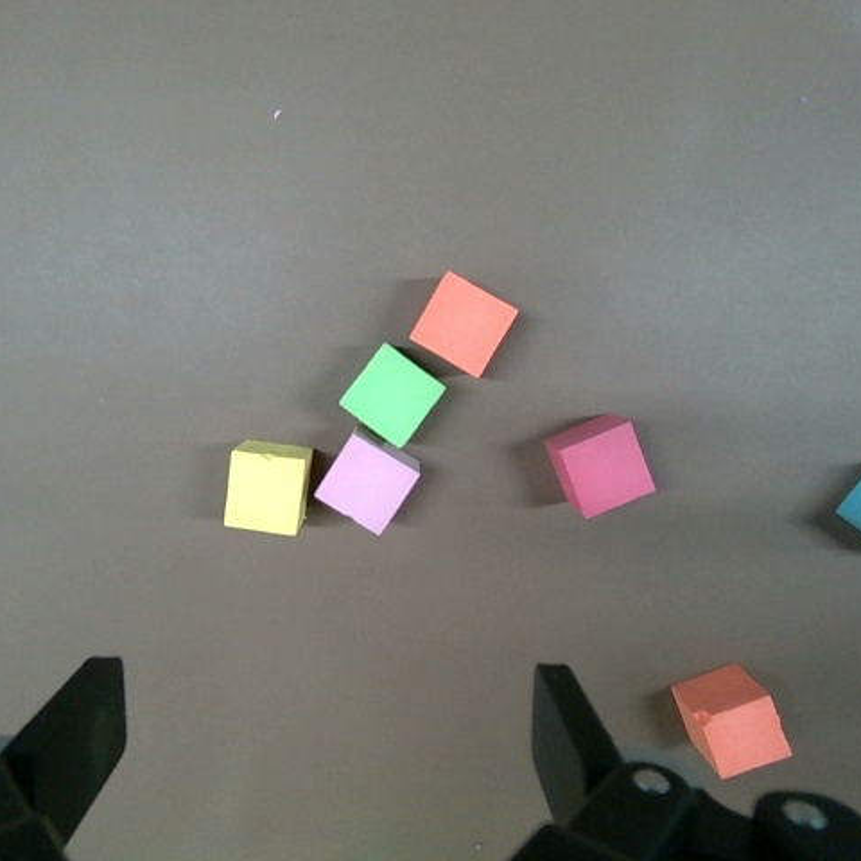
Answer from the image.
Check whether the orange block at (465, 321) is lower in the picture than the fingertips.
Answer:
no
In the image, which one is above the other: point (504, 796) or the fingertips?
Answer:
the fingertips
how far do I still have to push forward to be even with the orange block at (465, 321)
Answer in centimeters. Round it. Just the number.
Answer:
38
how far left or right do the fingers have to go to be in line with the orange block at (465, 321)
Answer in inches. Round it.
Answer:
3 to the right
